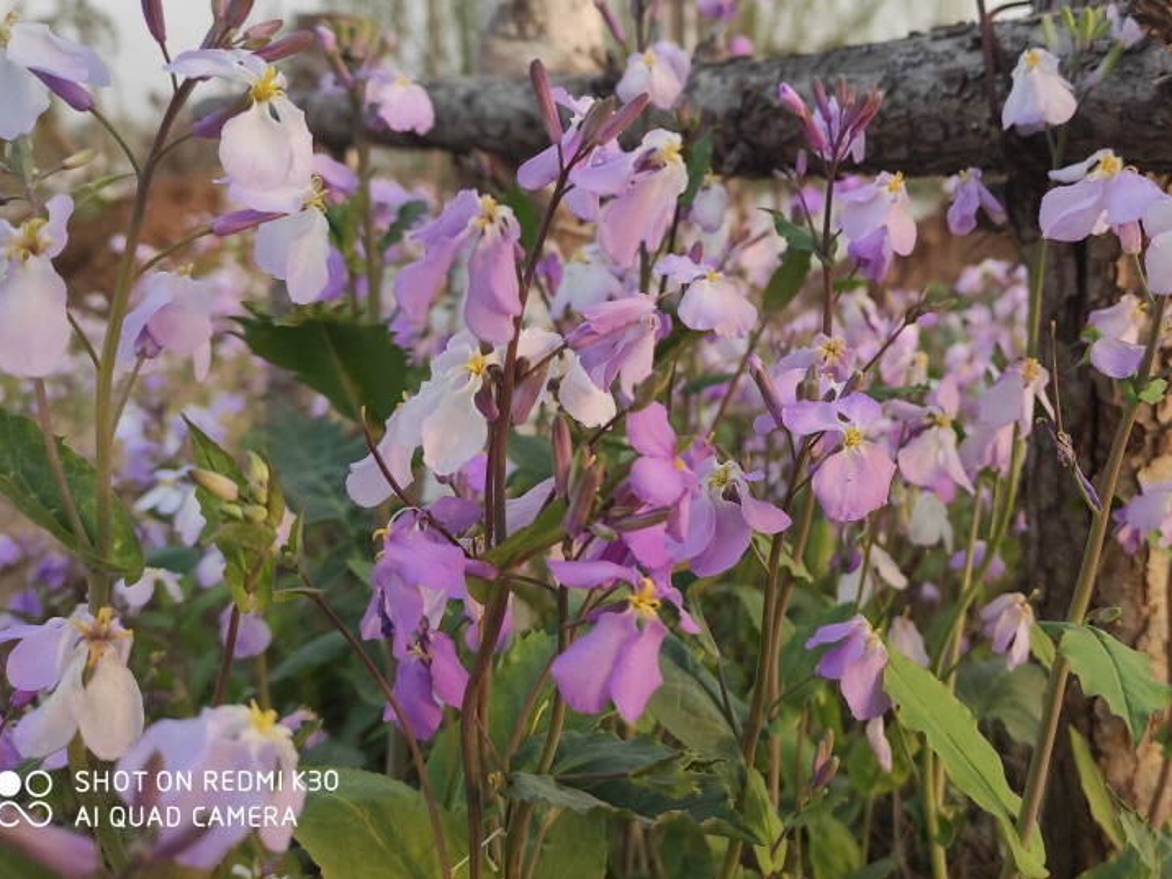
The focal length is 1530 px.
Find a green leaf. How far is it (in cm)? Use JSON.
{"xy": [961, 752], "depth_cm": 38.4}
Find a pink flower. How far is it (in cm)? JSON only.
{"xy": [200, 799], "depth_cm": 26.8}
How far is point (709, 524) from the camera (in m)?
0.32
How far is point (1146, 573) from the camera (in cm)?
51.6
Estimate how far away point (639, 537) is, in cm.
30.1
